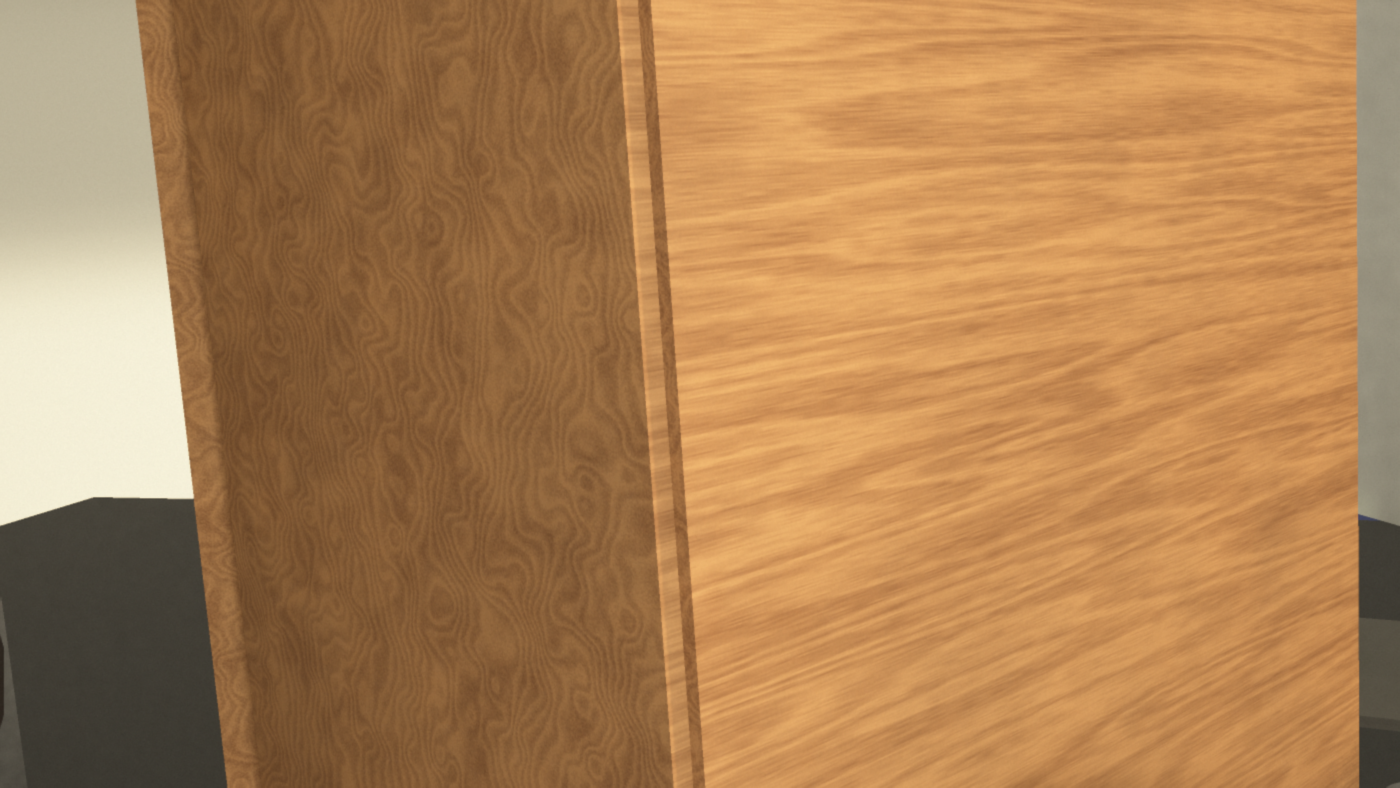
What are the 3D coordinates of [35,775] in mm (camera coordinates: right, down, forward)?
(-1421, 816, 3233)

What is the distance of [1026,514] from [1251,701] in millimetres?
130

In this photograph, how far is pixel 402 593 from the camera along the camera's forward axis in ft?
1.147

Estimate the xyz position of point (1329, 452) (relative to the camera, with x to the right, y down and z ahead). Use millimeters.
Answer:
(191, 18, 458)

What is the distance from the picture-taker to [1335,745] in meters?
0.473

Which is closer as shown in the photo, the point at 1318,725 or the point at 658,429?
the point at 658,429

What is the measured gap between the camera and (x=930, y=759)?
13.12 inches

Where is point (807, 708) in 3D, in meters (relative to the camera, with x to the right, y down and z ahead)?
(0.022, 0.063, 0.305)

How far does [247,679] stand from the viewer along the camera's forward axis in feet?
1.385

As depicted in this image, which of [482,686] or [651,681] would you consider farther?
[482,686]

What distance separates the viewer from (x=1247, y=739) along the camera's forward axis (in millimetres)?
433

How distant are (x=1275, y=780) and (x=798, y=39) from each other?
0.283 meters

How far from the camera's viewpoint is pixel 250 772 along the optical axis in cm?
42.6

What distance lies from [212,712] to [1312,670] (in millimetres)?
3439

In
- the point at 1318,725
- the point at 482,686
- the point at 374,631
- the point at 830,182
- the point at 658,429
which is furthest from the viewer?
the point at 1318,725

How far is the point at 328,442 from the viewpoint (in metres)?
0.365

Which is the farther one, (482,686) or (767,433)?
(482,686)

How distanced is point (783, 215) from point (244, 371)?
0.559ft

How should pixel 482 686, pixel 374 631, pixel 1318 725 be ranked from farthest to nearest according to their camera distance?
1. pixel 1318 725
2. pixel 374 631
3. pixel 482 686

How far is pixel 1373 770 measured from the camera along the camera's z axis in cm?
280.5

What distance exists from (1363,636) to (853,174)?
1.388 metres

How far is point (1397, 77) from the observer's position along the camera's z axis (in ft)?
14.209

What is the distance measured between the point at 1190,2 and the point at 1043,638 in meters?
0.167
